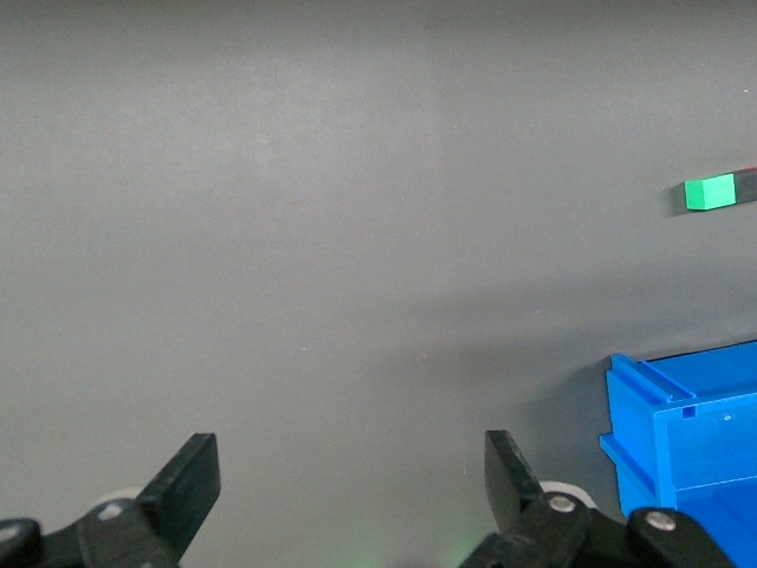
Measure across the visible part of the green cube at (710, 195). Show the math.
Physical size ≈ 3.5 cm
Endpoints: (708, 178), (713, 207)
Apparent size = √((713 − 708)² + (207 − 178)²) = 29 px
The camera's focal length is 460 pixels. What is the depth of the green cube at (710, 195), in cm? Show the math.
Distance from the camera = focal length × physical size ÷ apparent size = 460 × 3.5 ÷ 29 = 55.5 cm
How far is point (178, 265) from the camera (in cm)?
58.5
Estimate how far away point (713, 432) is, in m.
0.629
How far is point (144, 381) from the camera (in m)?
0.616
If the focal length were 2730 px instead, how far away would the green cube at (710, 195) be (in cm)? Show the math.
Distance from the camera = focal length × physical size ÷ apparent size = 2730 × 3.5 ÷ 29 = 329.5 cm
